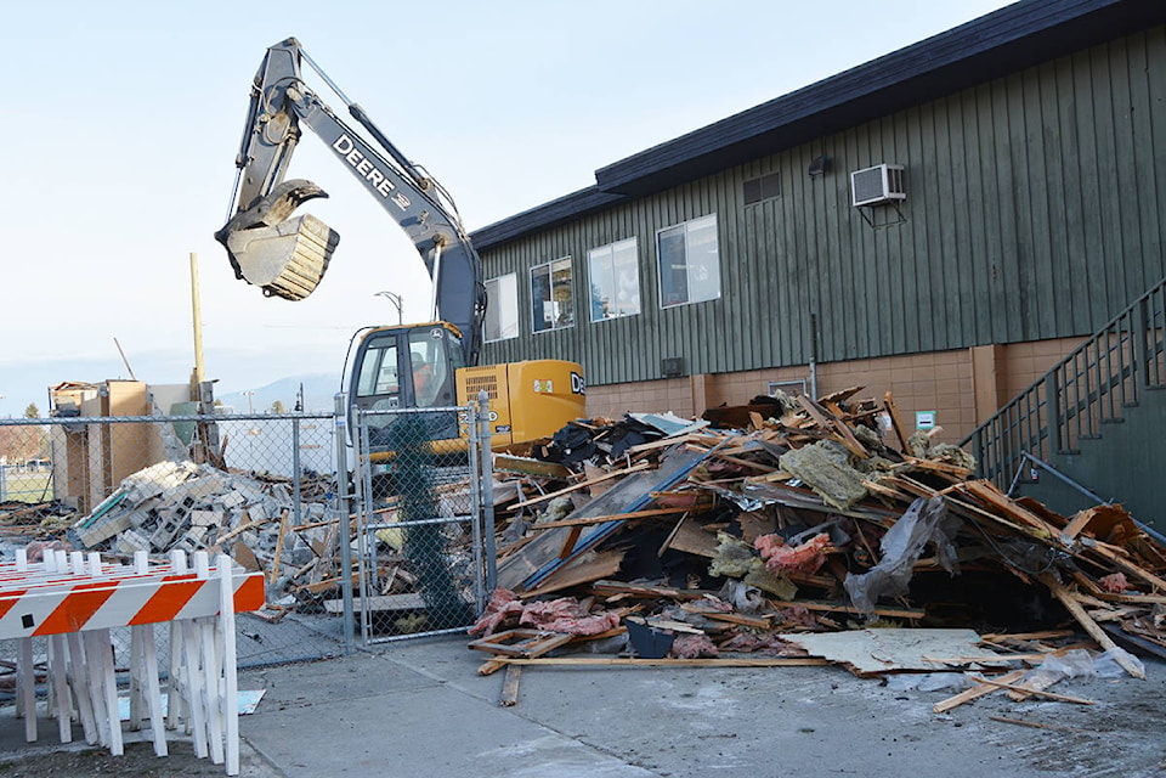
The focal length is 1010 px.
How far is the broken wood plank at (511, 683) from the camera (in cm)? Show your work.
Edges: (514, 664), (507, 707)
Actual size ~ 29.0 cm
Size in pixels = sqrt((514 - 507)**2 + (707 - 664)**2) = 44 px
Depth = focal length * actual size / size in pixels = 1010 * 29.0 / 44 = 665.7 cm
